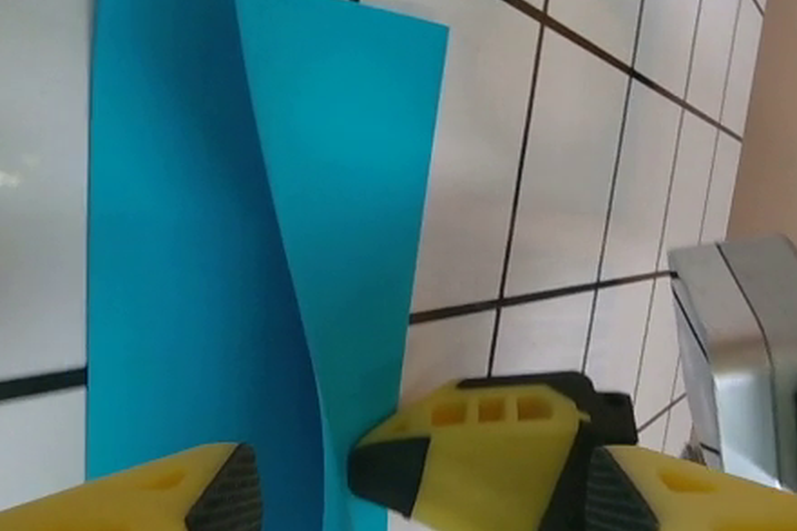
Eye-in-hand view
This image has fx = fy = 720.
1. sideways move needed to align with the paper near (182, 231) in centimeters? Digits only. Positive means left.
4.6
2. Please report the up or down distance, in the wrist camera image, between the gripper's pointing line and the paper near (182, 231). (Unit: centimeters) Digits only. Use signs: + is up.
0.9
